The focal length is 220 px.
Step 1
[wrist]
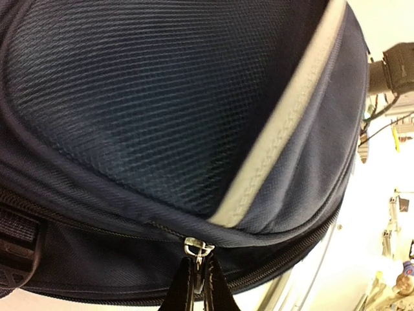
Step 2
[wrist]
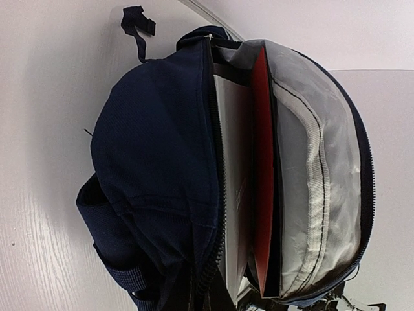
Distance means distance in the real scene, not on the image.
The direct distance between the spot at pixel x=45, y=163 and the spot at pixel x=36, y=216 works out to six centimetres.
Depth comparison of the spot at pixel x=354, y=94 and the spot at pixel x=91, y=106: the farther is the spot at pixel x=354, y=94.
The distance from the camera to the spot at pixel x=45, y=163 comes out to nineteen centimetres.
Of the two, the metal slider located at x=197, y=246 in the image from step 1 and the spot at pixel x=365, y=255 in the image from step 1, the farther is the spot at pixel x=365, y=255 in the image from step 1.
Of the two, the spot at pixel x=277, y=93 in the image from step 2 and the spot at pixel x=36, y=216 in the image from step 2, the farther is the spot at pixel x=36, y=216 in the image from step 2.
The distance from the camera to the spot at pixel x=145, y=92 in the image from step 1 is eight centimetres.
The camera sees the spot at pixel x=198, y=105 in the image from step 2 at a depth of ten centimetres.
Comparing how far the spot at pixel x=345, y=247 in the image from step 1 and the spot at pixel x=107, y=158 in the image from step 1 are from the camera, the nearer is the spot at pixel x=107, y=158 in the image from step 1.
